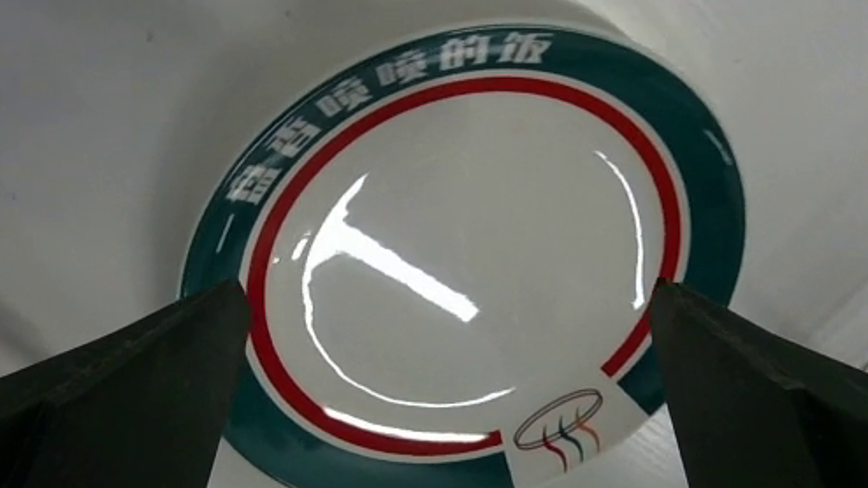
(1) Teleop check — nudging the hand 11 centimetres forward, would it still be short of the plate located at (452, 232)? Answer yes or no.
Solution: no
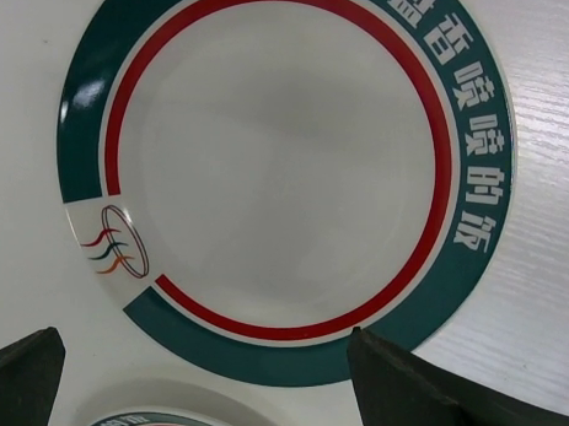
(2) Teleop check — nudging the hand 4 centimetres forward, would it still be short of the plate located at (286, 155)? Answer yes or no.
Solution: yes
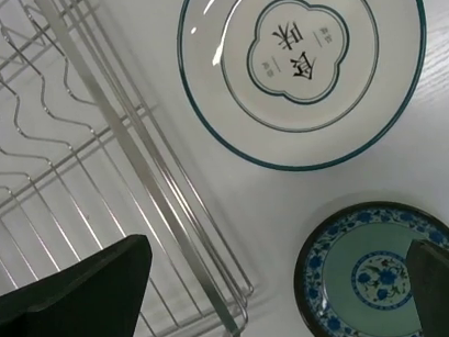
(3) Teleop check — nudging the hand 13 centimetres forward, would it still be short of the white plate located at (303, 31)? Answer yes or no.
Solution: yes
